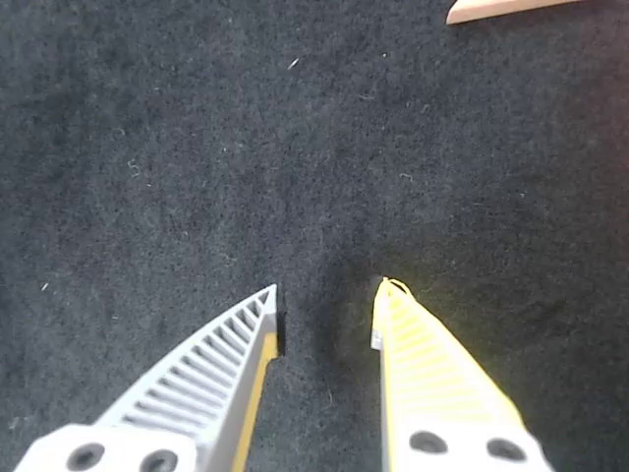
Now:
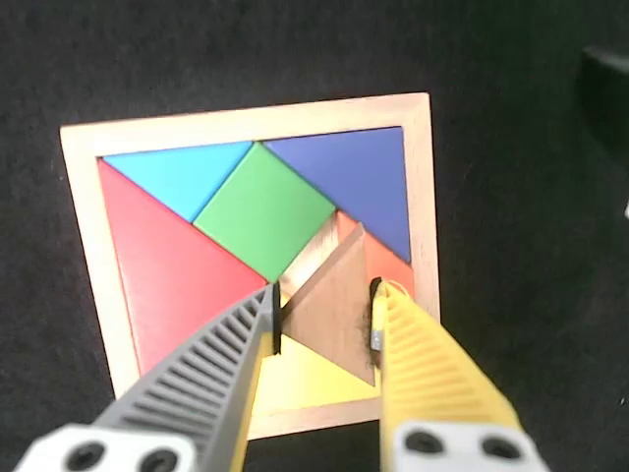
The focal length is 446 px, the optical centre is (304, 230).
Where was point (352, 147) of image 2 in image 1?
out of view
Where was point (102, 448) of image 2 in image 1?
on the gripper
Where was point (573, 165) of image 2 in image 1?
out of view
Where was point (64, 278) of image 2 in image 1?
[614, 78]
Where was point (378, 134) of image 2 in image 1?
out of view
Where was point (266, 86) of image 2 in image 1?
out of view
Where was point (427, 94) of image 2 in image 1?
out of view
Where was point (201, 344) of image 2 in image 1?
on the gripper
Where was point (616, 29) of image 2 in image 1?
out of view
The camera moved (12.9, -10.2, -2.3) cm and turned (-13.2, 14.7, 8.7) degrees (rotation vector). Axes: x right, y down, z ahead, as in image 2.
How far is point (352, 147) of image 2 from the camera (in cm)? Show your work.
Match in image 1: out of view, so can't triangulate
Depth ≈ 15.5 cm
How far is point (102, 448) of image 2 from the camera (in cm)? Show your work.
Match in image 1: it moves with the camera, so can't triangulate
Depth ≈ 7.1 cm
